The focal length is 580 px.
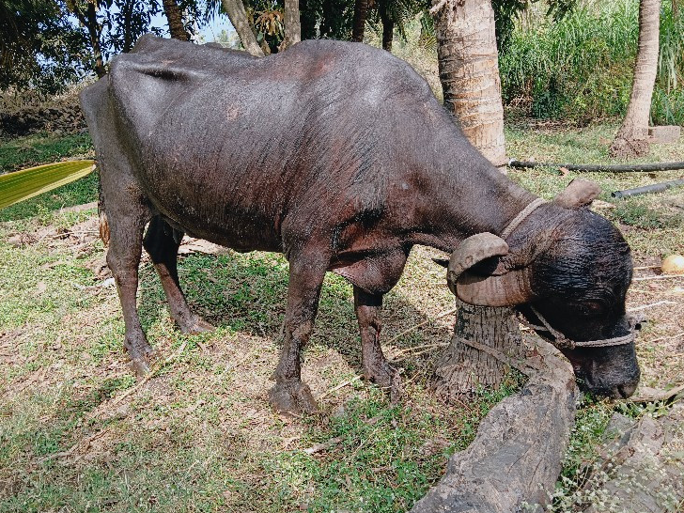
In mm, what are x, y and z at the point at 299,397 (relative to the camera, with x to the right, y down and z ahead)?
(-261, 864, 3548)

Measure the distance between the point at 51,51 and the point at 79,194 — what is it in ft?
25.8

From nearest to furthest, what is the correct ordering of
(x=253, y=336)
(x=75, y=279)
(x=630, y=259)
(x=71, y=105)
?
(x=630, y=259) → (x=253, y=336) → (x=75, y=279) → (x=71, y=105)

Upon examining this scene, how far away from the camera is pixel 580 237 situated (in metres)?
2.62

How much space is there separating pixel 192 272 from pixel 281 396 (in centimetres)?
241

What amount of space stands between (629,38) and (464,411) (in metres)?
11.5

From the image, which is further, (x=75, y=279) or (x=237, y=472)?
(x=75, y=279)

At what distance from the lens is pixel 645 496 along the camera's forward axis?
2601 millimetres

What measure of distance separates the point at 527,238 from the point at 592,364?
2.40ft

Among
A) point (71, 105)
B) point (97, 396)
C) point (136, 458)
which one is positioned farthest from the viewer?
point (71, 105)

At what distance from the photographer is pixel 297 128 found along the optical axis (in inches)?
125

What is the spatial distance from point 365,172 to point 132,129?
5.45 feet

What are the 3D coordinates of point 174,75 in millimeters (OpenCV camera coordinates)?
(-1050, -1133, 3665)

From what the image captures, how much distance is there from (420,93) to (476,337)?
4.93ft

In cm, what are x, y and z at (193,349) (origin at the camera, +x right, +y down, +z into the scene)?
(-111, 69, 434)

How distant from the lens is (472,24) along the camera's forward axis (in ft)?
11.2

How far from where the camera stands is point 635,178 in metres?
7.89

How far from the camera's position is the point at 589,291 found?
2643mm

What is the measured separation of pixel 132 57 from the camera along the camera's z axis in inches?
151

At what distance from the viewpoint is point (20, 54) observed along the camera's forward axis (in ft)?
41.6

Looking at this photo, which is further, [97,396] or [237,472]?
[97,396]

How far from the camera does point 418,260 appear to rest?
5767 mm

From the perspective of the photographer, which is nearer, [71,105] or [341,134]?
[341,134]
